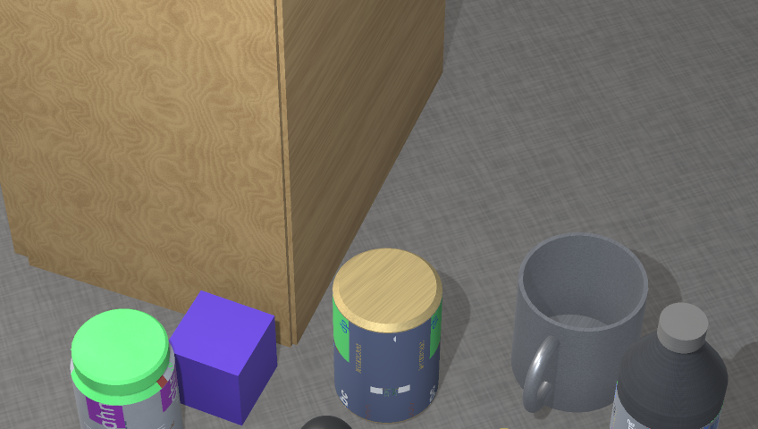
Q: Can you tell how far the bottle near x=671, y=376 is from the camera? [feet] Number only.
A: 3.9
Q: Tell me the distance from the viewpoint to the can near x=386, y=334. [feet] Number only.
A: 4.2
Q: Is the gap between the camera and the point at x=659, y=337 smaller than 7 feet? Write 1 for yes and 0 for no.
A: 1
